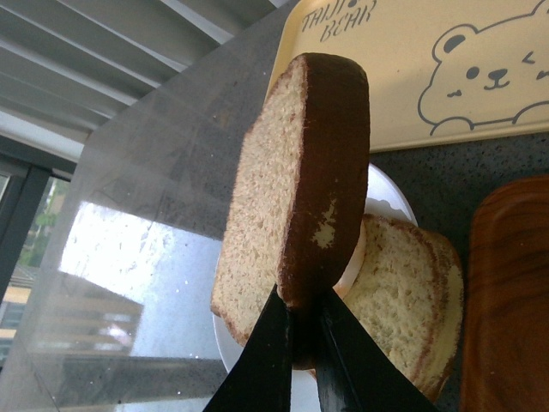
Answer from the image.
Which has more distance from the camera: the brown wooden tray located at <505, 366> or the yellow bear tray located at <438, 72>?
Comparing the yellow bear tray located at <438, 72> with the brown wooden tray located at <505, 366>, the object at greater depth is the yellow bear tray.
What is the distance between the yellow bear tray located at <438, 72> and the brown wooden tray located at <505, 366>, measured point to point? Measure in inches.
The brown wooden tray located at <505, 366> lies at a distance from the yellow bear tray located at <438, 72> of about 8.0 in.
